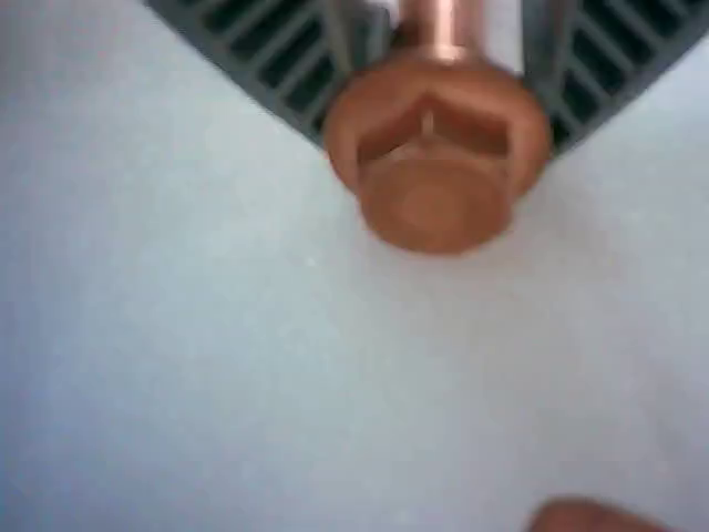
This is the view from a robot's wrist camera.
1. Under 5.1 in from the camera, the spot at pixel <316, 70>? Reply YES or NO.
YES
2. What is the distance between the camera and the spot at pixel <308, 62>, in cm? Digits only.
7.0
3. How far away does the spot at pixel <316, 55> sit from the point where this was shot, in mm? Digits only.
70
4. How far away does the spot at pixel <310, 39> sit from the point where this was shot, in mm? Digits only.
70
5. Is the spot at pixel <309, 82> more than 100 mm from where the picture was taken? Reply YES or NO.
NO
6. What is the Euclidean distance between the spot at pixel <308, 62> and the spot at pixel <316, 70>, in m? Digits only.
0.002
